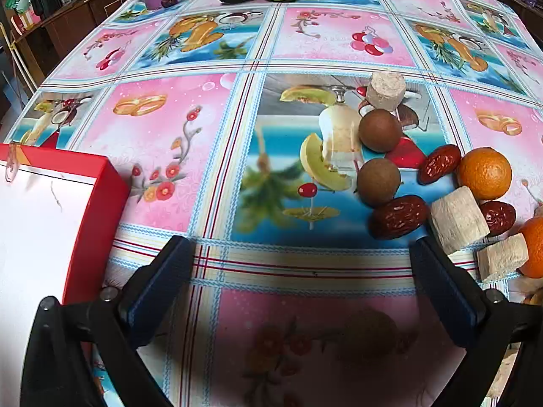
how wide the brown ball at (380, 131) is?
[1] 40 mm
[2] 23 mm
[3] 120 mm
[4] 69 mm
2
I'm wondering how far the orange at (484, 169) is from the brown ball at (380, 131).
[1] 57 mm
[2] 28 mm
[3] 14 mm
1
